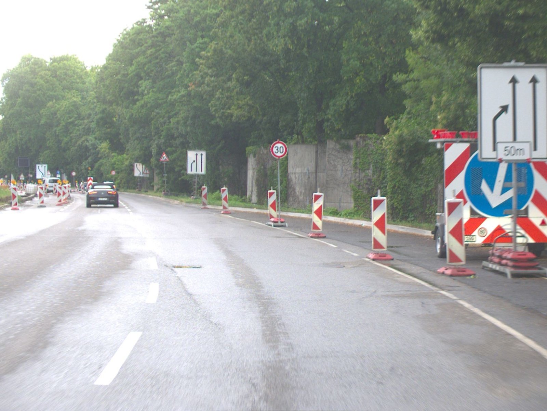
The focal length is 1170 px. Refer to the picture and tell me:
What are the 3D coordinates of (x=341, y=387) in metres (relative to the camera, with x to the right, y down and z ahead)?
(0.51, 1.36, 8.84)

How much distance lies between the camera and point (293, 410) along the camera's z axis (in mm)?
7861

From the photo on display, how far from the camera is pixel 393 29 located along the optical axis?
5505 centimetres

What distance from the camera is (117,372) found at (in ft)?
30.6

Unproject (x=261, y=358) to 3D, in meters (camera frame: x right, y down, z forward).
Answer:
(-0.11, 1.33, 10.26)

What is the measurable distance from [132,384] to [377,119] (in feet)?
165

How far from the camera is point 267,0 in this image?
63.9 meters

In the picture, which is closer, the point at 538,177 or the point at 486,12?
the point at 538,177

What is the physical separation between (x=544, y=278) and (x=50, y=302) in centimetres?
846

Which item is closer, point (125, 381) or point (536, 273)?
point (125, 381)

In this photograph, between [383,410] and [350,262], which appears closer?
[383,410]

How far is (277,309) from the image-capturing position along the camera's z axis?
555 inches

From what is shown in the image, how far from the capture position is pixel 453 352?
10.5m

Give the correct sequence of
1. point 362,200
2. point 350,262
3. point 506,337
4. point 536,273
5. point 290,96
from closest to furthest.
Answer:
point 506,337 → point 536,273 → point 350,262 → point 362,200 → point 290,96

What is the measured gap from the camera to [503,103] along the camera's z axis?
64.4 ft

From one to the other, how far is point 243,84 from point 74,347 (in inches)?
2597

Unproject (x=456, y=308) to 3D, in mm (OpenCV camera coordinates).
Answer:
(2238, 1245, 14272)

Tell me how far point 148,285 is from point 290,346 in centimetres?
668

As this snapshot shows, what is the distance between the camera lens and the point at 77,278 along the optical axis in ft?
59.2

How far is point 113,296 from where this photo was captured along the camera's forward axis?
1543 centimetres

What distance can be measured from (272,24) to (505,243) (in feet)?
142

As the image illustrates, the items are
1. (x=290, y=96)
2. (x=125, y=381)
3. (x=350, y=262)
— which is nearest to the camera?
(x=125, y=381)

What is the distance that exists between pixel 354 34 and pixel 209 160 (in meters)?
23.2
